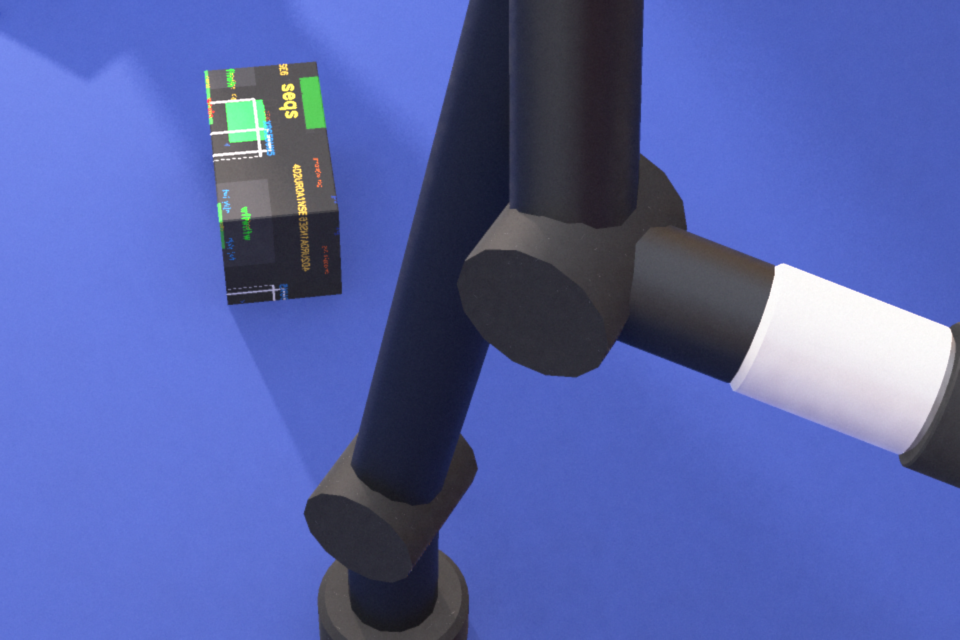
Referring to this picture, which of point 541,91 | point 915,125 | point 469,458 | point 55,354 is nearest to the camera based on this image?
point 541,91

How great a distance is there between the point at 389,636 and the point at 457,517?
11.4 cm

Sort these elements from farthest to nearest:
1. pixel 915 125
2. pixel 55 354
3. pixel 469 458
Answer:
pixel 915 125, pixel 55 354, pixel 469 458

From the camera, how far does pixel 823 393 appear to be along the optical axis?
2.488 ft

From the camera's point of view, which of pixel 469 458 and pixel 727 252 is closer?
pixel 727 252

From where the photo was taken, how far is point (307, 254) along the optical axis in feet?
4.17

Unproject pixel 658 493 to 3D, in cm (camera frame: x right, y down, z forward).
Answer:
(10.2, 9.9, 120.8)

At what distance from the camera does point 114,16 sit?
1.47 metres

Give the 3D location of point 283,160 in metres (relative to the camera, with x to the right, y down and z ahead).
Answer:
(-0.118, -0.096, 1.274)

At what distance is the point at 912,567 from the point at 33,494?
49.6cm

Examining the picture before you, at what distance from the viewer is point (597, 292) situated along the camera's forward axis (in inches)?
29.12

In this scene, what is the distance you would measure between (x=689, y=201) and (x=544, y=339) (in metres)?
0.61

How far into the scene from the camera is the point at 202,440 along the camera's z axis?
1226 mm

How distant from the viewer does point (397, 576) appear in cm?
103.4

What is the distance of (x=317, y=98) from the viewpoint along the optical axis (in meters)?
1.31

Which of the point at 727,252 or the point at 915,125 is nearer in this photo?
the point at 727,252

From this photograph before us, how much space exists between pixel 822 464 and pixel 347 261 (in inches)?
12.64

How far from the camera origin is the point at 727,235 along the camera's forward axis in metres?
1.34

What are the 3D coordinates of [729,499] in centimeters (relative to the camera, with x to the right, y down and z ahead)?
(14.2, 10.2, 120.6)

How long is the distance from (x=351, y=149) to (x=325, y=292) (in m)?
0.13

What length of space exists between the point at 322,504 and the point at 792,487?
319 millimetres

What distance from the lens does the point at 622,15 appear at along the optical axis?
2.362ft
